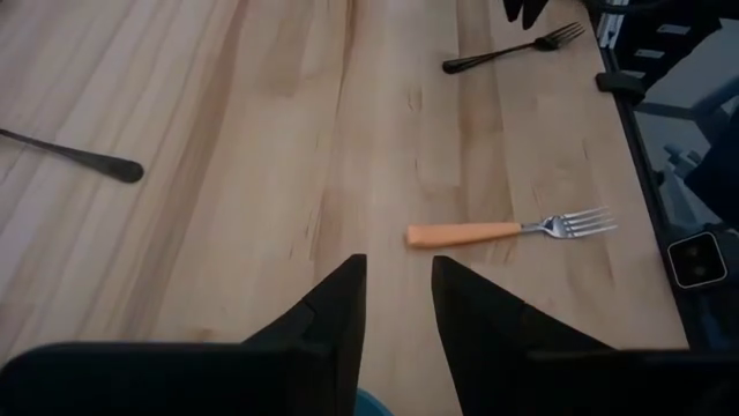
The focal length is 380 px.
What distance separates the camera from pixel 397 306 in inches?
12.26

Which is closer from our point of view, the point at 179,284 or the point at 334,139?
the point at 179,284

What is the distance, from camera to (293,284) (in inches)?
12.17

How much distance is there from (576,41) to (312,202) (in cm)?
42.9

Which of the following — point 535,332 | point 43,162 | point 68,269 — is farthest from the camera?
point 43,162

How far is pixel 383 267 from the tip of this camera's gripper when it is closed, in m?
0.217

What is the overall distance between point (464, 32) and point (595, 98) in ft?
0.594

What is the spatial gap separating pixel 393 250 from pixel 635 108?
37.1 centimetres

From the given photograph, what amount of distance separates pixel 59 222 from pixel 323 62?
11.71 inches

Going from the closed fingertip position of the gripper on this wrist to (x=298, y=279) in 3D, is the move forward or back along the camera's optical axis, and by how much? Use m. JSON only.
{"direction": "forward", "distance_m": 0.202}

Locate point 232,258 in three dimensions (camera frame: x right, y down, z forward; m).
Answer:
(-0.117, 0.039, 0.313)

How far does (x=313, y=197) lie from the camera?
1.141 feet

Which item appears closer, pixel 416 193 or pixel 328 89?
pixel 416 193

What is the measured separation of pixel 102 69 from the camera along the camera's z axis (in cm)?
38.7

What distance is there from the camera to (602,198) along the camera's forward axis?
387 mm

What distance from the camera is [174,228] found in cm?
31.9

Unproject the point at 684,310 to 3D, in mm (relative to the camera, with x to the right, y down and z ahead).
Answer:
(284, 90, 336)

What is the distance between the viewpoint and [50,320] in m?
0.276

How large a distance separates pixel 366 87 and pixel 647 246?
33.2 cm

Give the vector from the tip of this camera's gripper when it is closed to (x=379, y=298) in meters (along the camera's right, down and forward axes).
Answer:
(-0.004, 0.054, 0.203)

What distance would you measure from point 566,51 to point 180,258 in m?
0.516

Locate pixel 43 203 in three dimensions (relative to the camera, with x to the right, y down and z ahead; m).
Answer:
(-0.280, -0.006, 0.315)

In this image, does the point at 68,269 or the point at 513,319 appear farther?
the point at 68,269

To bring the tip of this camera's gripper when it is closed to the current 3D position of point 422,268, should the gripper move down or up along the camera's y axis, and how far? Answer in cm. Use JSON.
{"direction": "down", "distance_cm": 3.1}

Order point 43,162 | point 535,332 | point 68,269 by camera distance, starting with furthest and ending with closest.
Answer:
point 43,162 → point 68,269 → point 535,332

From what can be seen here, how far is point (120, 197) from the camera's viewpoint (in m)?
0.326

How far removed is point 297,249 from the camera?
0.324m
